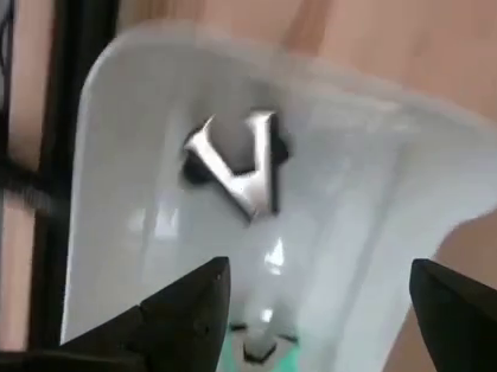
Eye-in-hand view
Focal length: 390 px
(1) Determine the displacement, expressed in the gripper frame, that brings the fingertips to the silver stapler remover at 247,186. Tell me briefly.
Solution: Move 3.2 centimeters to the left, 0.3 centimeters up and 9.1 centimeters forward.
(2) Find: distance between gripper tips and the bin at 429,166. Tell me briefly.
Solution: 12.4 centimeters away.
